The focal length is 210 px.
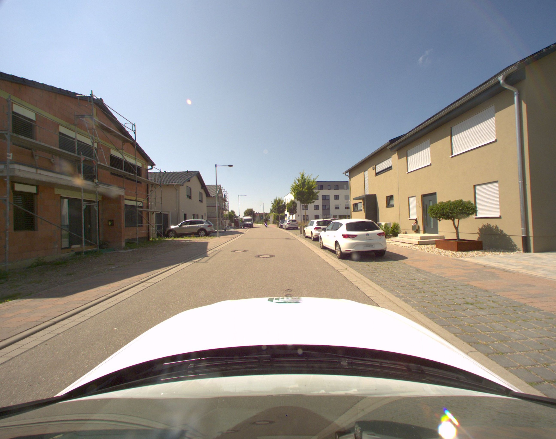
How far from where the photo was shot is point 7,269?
7014mm

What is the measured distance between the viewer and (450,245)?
798 centimetres

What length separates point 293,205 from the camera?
50151 millimetres

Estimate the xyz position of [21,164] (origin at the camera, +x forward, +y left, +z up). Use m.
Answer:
(7.53, 9.44, 1.92)

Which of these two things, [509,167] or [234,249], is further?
[234,249]

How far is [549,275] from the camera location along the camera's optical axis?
4620 mm

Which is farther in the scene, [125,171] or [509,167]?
[125,171]

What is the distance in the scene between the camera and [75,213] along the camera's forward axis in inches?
383

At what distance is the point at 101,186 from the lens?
995cm

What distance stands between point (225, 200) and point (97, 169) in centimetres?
3452

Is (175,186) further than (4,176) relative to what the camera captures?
Yes

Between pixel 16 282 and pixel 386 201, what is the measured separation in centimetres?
1817

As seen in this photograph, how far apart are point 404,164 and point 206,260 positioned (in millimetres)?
12937

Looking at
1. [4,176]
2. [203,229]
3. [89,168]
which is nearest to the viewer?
[4,176]

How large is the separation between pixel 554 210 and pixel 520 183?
140 cm

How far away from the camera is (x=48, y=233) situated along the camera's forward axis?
842 cm

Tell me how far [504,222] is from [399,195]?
21.1 ft

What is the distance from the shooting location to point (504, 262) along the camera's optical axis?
590cm

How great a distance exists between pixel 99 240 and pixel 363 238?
42.9 ft

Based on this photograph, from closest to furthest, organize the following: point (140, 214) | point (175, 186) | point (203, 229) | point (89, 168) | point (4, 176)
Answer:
1. point (4, 176)
2. point (89, 168)
3. point (140, 214)
4. point (203, 229)
5. point (175, 186)

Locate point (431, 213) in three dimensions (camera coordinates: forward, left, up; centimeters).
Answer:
(857, -615, 20)

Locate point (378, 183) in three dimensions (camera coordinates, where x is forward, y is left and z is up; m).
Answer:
(16.48, -7.64, 2.69)

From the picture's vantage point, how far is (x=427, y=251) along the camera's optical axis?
8.18 metres
